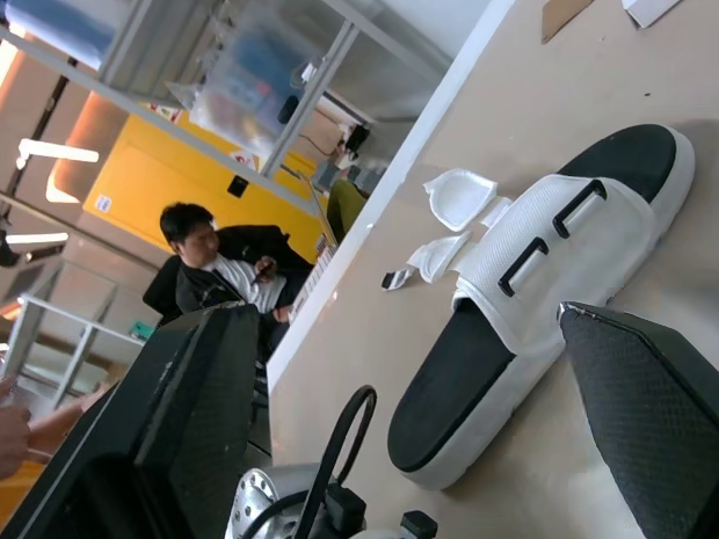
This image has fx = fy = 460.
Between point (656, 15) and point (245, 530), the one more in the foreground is point (245, 530).
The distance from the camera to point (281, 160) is 1.135 m.
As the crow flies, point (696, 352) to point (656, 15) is 0.371 m.
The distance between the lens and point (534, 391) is 0.263 m.
